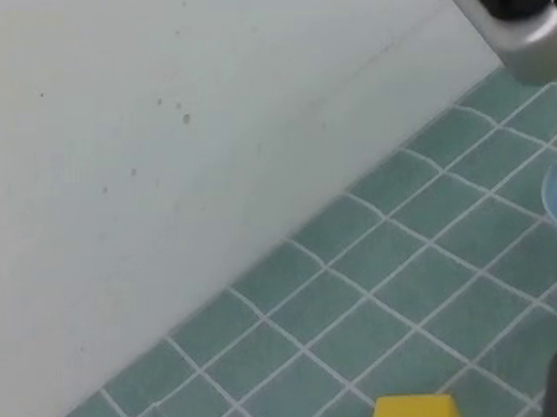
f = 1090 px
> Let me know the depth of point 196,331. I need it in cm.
65.9 cm
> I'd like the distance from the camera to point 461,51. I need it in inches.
28.8 in
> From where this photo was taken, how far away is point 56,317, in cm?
61.9 cm
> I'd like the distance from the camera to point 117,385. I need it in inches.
25.5 in
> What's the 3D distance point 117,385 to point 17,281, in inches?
3.8 in
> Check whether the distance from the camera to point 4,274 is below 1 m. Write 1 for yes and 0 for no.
1
